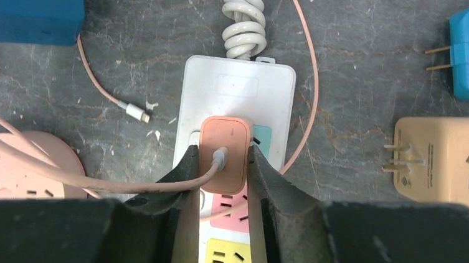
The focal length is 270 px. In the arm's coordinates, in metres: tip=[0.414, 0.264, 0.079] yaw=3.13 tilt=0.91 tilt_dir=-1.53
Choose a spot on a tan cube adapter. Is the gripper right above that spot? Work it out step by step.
Tan cube adapter: pixel (441, 164)
Where the gripper would land: (225, 150)
Gap right in the image ≈ 0.123 m
Gap up in the image ≈ -0.009 m
Image right, in the arm's axes = (cos(yaw), sin(yaw)) = (cos(3.13), sin(3.13)) = (-1.000, 0.012)
Image up, in the arm's axes = (-sin(yaw), cos(yaw)) = (-0.012, -1.000)
Move = gap right * image right + gap up * image up = 0.123 * (-1.000, 0.012) + (-0.009) * (-0.012, -1.000) = (-0.123, 0.010) m
Goal = tip + move = (0.414, 0.264) + (-0.123, 0.010) = (0.291, 0.274) m
Distance to move = sqrt((-0.123)^2 + 0.010^2) = 0.123 m
Lined up (within 0.02 m)? 0.123 >= 0.02, so no
